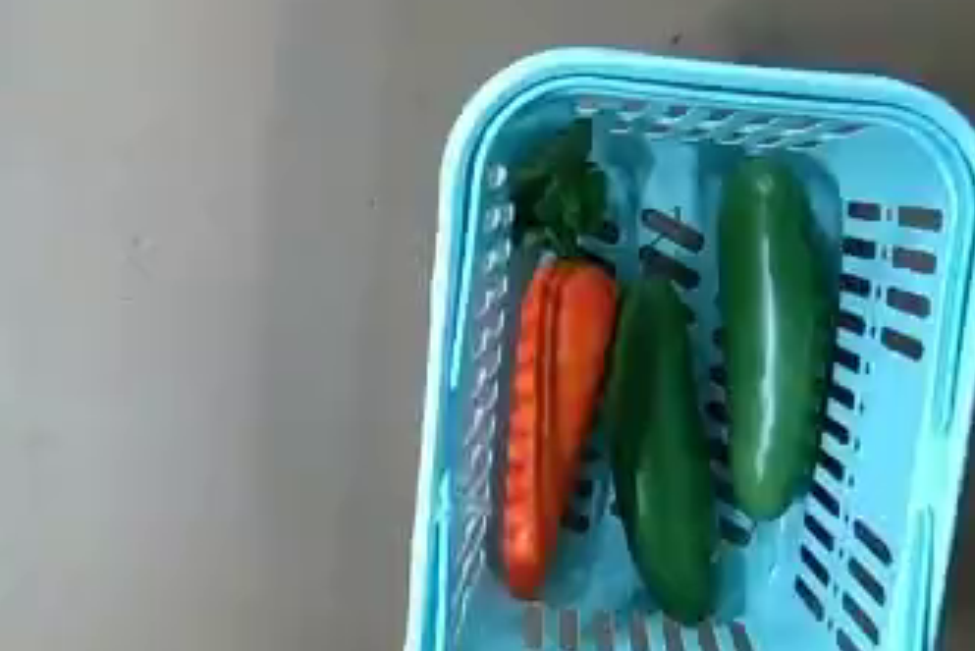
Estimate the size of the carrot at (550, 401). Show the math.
Actual span: about 16.3 cm
Edge pixels: (513, 589), (579, 259)
Apparent span = sqrt((579 - 513)^2 + (589 - 259)^2) = 337 px
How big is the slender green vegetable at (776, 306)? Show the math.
Actual span: about 16.6 cm
Edge pixels: (776, 157), (776, 516)
Apparent span = 516 - 157 = 359 px
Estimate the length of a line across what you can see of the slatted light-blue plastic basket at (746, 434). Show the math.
Actual span: about 19.8 cm
Edge pixels: (426, 405), (963, 455)
Apparent span = sqrt((963 - 426)^2 + (455 - 405)^2) = 539 px
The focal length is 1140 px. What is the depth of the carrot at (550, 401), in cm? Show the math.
Depth = focal length * actual span / apparent span = 1140 * 16.3 / 337 = 55.1 cm
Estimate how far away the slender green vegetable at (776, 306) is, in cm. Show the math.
Depth = focal length * actual span / apparent span = 1140 * 16.6 / 359 = 52.7 cm
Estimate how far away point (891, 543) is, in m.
0.450
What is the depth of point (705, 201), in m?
0.549
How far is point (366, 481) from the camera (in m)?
0.572
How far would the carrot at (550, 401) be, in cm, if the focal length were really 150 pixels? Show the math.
Depth = focal length * actual span / apparent span = 150 * 16.3 / 337 = 7.3 cm
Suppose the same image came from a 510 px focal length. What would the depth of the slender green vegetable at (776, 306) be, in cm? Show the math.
Depth = focal length * actual span / apparent span = 510 * 16.6 / 359 = 23.6 cm
